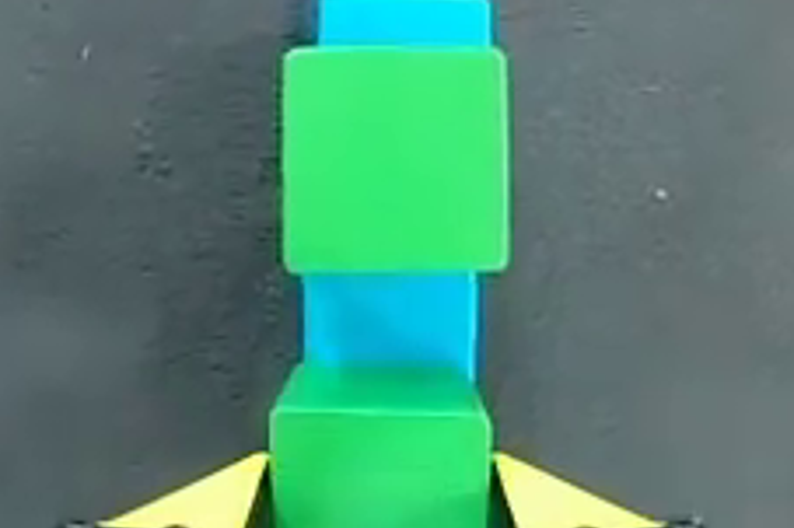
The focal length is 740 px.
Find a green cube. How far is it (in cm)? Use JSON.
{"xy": [397, 134], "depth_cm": 9.5}
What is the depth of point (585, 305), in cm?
15.6
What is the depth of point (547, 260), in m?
0.156
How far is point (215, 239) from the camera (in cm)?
15.4
